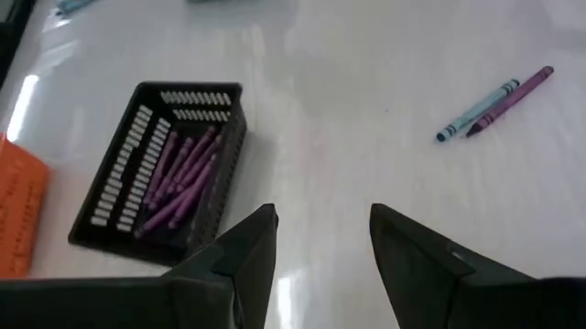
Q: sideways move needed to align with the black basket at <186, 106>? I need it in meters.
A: 0.118 meters left
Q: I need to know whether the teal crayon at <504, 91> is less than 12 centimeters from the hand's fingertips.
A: no
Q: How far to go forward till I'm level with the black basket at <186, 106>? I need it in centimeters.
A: 19.5 centimeters
